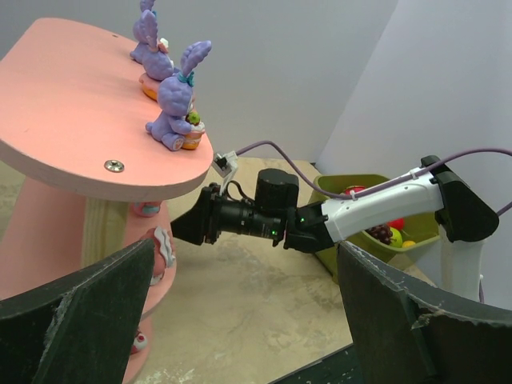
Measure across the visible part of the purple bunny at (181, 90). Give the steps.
Actual size ≈ 8.6 cm
Edge pixels: (163, 143), (198, 42)
Apparent size = √((198 − 163)² + (143 − 42)²) = 107 px
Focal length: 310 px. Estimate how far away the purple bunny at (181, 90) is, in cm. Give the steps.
Depth = focal length × actual size / apparent size = 310 × 8.6 / 107 = 24.9 cm
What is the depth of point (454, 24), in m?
0.89
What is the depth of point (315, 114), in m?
1.17
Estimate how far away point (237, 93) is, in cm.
95.5
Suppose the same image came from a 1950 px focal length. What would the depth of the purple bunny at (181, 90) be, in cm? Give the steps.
Depth = focal length × actual size / apparent size = 1950 × 8.6 / 107 = 156.7 cm
